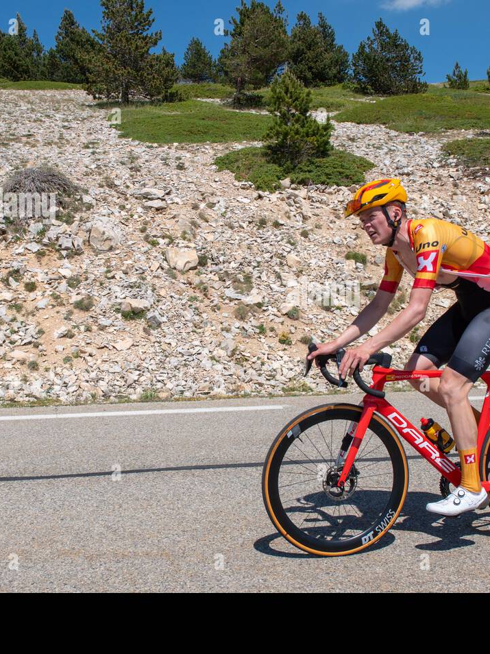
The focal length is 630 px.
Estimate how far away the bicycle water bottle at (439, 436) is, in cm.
400.0
